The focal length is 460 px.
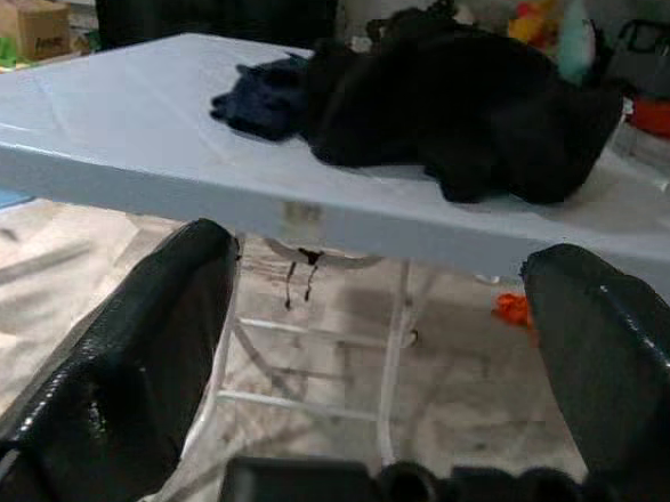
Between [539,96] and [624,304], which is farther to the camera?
[539,96]

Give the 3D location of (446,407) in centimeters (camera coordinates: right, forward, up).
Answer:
(25.6, 104.9, -35.9)

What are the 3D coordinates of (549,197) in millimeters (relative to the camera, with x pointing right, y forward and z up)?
(174, 370, 43)

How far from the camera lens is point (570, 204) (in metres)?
0.385

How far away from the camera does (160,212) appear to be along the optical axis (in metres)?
0.356

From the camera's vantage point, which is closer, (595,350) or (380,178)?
(595,350)

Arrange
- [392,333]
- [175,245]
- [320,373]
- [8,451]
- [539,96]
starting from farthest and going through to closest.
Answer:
[320,373], [392,333], [539,96], [175,245], [8,451]

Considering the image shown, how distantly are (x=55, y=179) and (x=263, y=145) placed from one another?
16.5cm

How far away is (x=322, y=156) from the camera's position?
1.317 ft

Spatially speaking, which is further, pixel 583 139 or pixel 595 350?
pixel 583 139

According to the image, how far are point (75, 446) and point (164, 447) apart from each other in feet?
0.043

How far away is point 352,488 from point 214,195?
1.050 feet

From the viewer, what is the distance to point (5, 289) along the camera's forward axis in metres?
1.198

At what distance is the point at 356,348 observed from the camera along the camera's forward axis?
1.168 metres

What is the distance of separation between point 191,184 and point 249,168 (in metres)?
0.049

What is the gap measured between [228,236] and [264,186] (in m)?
0.255

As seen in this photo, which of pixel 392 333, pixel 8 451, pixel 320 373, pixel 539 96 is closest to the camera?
pixel 8 451

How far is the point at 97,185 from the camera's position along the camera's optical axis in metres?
0.355

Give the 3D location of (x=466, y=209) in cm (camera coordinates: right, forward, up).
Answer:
(10.1, 35.4, 3.2)

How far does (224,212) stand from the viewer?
351 mm

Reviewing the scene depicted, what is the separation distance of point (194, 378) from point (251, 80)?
429 mm

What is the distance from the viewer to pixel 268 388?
1031 millimetres

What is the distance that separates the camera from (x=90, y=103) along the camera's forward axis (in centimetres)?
45.6
